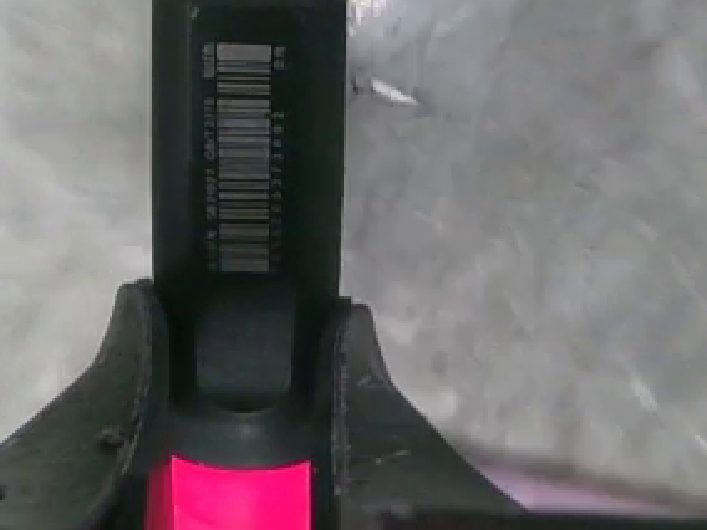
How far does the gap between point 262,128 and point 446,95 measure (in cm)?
5.0

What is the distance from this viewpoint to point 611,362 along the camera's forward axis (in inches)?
8.03

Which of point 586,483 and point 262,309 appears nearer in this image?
point 262,309

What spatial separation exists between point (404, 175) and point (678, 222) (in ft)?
0.177

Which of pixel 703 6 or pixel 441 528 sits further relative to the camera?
pixel 703 6

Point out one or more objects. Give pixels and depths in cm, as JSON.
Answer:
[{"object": "black marker", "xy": [245, 135], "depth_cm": 12.2}]

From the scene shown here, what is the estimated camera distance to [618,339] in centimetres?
20.0

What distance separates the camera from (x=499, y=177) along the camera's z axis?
0.174 m

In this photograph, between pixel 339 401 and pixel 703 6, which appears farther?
pixel 703 6

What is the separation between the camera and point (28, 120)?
15.7cm

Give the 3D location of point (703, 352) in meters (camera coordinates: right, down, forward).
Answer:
(0.072, 0.018, 0.205)

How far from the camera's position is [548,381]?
0.673 feet

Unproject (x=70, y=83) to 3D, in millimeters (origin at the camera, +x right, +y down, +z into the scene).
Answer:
(-46, -29, 154)

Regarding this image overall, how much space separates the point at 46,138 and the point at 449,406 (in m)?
0.099

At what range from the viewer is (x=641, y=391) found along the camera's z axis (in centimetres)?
21.0

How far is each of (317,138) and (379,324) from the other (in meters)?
0.073

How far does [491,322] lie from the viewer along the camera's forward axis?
0.635 ft

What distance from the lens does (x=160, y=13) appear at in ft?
0.393
